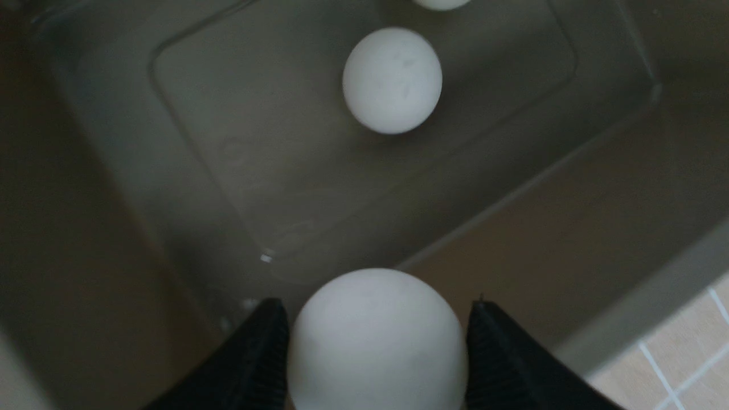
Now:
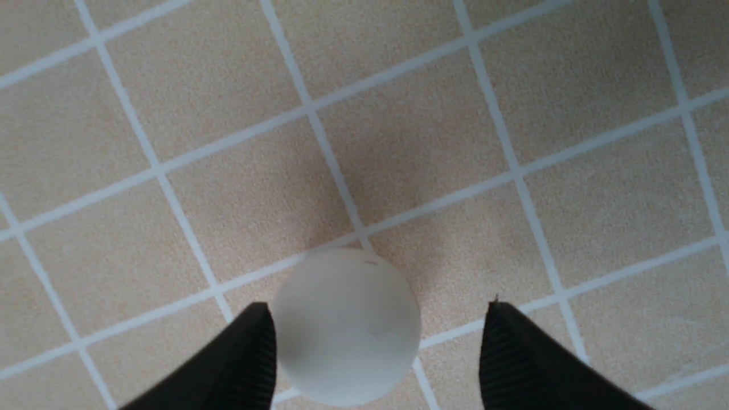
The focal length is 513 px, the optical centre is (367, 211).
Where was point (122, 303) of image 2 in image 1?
out of view
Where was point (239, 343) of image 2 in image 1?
on the gripper
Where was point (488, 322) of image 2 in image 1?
on the gripper
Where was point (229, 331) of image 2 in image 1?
on the gripper
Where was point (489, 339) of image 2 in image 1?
on the gripper
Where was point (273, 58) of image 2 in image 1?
out of view
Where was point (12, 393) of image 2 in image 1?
out of view
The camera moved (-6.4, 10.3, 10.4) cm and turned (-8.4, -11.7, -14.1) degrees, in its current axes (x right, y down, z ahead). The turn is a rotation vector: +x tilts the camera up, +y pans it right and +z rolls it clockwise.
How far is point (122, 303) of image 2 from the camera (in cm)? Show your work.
Match in image 1: out of view, so can't triangulate
Depth ~ 15.6 cm
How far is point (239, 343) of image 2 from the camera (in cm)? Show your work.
Match in image 1: it moves with the camera, so can't triangulate
Depth ~ 9.4 cm
